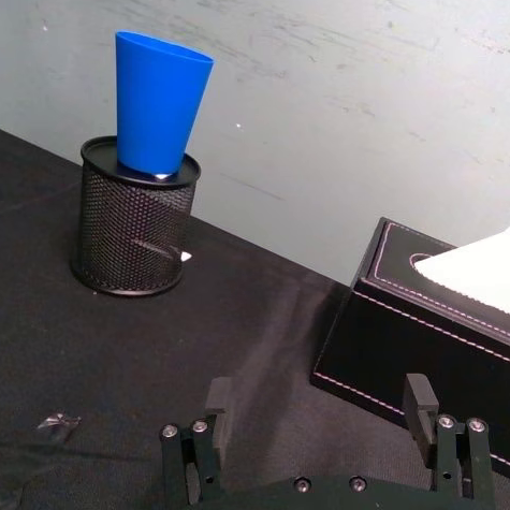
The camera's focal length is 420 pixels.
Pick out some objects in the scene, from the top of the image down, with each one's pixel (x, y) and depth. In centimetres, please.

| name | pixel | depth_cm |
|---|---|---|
| blue plastic cup | [160, 85] | 26.0 |
| black mesh pen holder | [133, 223] | 29.2 |

